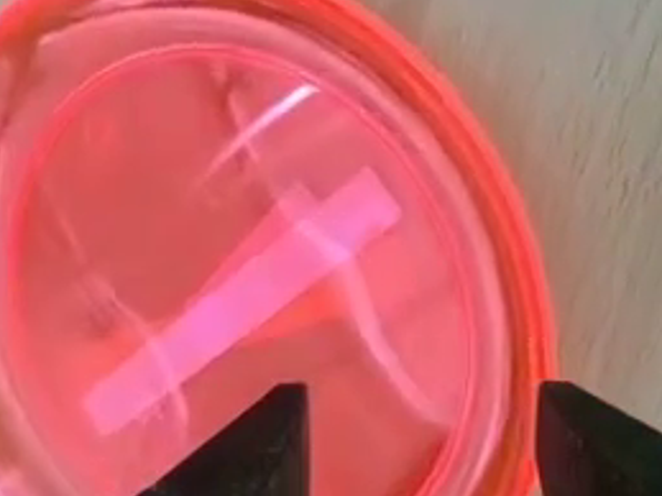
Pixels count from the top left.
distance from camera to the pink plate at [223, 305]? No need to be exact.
7 in.
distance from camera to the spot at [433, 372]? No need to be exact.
6 in.
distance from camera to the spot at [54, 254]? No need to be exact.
8 in.
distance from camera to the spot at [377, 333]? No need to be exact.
7 in.
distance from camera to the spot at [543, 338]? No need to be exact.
6 in.
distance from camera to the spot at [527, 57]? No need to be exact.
6 in.
